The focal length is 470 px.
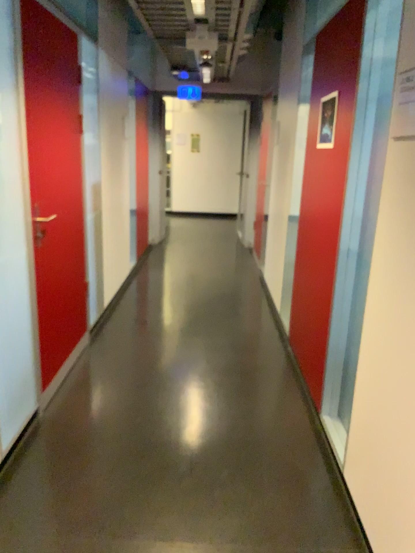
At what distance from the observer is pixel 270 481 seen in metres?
2.08

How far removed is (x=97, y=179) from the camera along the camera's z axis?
3.47 m

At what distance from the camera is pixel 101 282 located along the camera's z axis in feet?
12.7

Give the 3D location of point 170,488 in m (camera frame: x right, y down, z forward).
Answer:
(-0.16, 0.95, 2.02)

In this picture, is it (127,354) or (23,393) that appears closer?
(23,393)

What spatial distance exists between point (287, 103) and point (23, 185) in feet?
10.0

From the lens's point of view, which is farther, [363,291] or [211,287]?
[211,287]

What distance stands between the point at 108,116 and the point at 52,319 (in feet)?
6.08

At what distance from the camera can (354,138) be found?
215cm

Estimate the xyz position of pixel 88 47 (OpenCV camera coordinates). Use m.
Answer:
(-0.76, -1.44, 3.01)

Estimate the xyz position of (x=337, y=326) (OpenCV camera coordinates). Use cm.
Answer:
(66, 28, 237)

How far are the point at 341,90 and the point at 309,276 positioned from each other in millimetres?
1128

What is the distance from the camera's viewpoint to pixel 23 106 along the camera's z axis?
2.04m

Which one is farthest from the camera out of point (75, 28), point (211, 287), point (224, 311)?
point (211, 287)

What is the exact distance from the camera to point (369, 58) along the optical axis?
2.09m

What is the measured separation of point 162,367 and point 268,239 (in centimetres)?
214

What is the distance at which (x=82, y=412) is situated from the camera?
2551 millimetres

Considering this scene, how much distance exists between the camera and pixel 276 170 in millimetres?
4590

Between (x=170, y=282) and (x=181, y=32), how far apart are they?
2.38 metres

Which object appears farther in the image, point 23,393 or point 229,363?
point 229,363

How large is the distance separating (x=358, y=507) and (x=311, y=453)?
45cm

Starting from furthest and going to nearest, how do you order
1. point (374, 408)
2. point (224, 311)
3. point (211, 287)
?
1. point (211, 287)
2. point (224, 311)
3. point (374, 408)

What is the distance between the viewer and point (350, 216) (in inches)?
87.1
